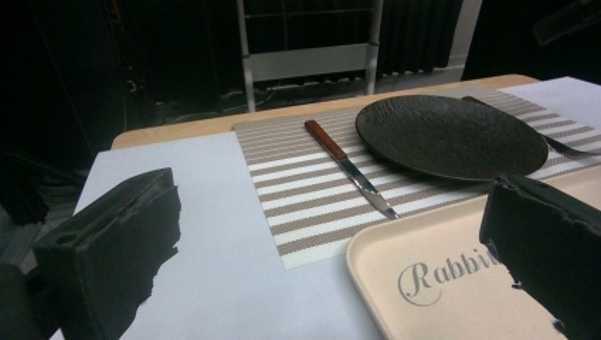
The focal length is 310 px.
> between the plate at pixel (447, 133) and point (390, 250) which is further from camera
The plate at pixel (447, 133).
> Find a knife and give the pixel.
(350, 169)
